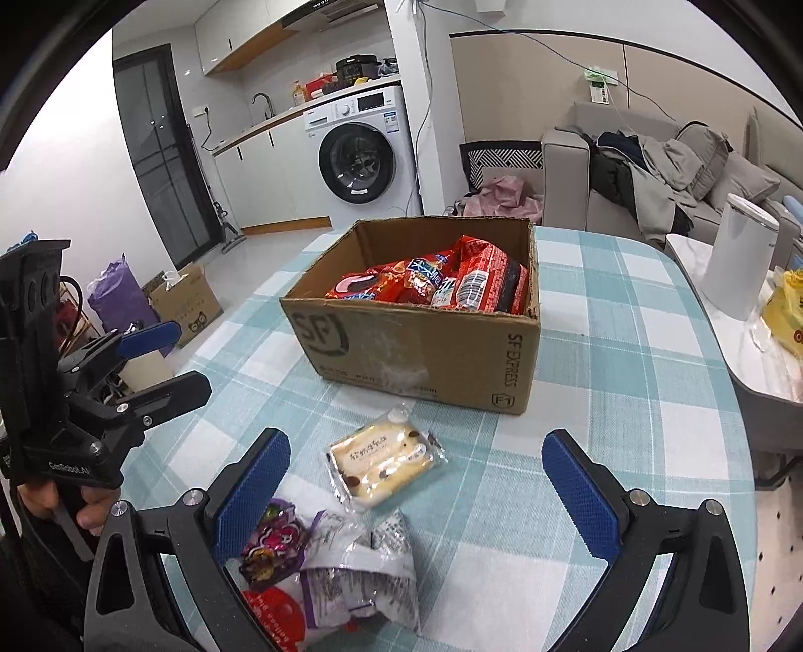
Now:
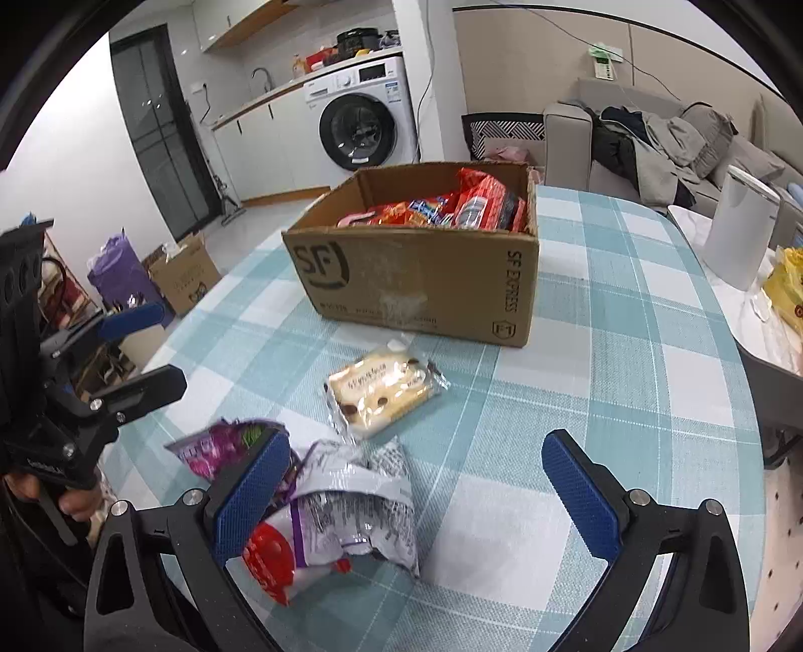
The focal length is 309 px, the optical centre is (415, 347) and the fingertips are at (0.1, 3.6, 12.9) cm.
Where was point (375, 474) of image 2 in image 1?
[379, 551]
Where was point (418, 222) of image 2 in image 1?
[418, 283]
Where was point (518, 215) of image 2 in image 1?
[519, 286]
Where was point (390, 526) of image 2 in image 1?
[393, 595]
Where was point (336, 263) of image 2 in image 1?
[335, 334]
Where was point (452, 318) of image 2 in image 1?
[452, 390]
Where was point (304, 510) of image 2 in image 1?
[314, 579]
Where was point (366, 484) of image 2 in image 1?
[371, 563]
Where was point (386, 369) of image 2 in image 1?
[387, 441]
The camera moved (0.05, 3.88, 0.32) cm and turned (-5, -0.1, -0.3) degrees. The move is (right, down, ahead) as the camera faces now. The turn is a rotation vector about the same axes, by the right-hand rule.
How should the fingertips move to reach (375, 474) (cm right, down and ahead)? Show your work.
Match in image 1: (379, 551)
Lens distortion: too large to triangulate
Depth: about 15.8 cm
Right of the camera: about -2.2 cm
Down from the camera: about 7.0 cm
From the fingertips = (right, down, depth) - fingertips = (-2.2, 7.0, 15.8) - (0.1, 3.6, 12.9) = (-2.3, 3.4, 2.9) cm
Between the fingers? no
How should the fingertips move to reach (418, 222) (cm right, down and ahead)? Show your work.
Match in image 1: (418, 283)
Lens distortion: too large to triangulate
Depth: about 28.6 cm
Right of the camera: about 0.3 cm
Down from the camera: about -12.2 cm
From the fingertips = (right, down, depth) - fingertips = (0.3, -12.2, 28.6) - (0.1, 3.6, 12.9) = (0.2, -15.8, 15.7) cm
Between the fingers? no
